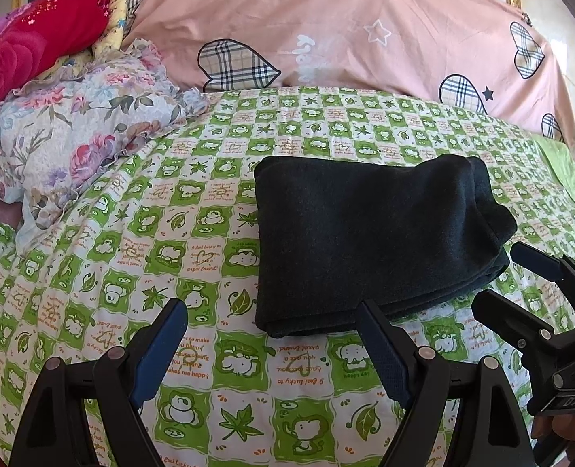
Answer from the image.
Point (293, 325) is how far from point (335, 24) in centimeters? Number only.
=> 53.0
Is point (335, 24) less than 20 cm away from where the picture was taken? Reply YES or NO.
=> NO
Between point (393, 45) and point (293, 325), which is nearer the lens?
=> point (293, 325)
Compute the depth of point (279, 238) in camera coordinates. Answer in centimeters. Number only.
=> 16.8
Seen from the camera, which is farther off, point (138, 148) or point (452, 91)?
=> point (452, 91)
What depth does the camera see point (399, 205) at in centimeters? Number only.
=> 18.2
Compute the norm of the vector from point (393, 45) to point (452, 91). Answer in centimeters. Number only.
=> 20.1
What's the spatial distance between point (279, 238) and point (138, 148) in centimeters? Number only.
=> 32.1
